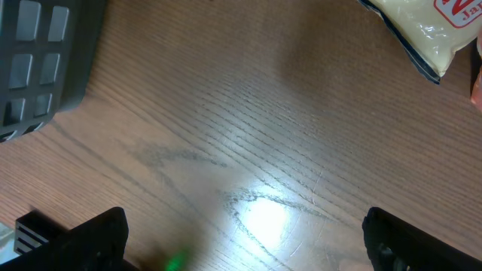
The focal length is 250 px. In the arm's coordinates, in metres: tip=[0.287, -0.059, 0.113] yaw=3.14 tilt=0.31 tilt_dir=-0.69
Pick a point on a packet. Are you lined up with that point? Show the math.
Packet: at (434, 25)
Spot straight below the gripper: (276, 138)
Error right in the picture ≈ 0.087 m
Error up in the picture ≈ 0.082 m
Picture right, in the arm's axes = (cos(yaw), sin(yaw)) = (cos(3.14), sin(3.14)) = (-1.000, 0.002)
Picture up, in the arm's axes = (-sin(yaw), cos(yaw)) = (-0.002, -1.000)
Move = error right × picture right + error up × picture up = 0.087 × (-1.000, 0.002) + 0.082 × (-0.002, -1.000) = (-0.087, -0.082) m
Target = tip + move = (0.287, -0.059) + (-0.087, -0.082) = (0.200, -0.141) m
Distance to move = √((-0.087)² + (-0.082)²) = 0.120 m
Lined up (within 0.02 m)? 0.120 ≥ 0.02, so no
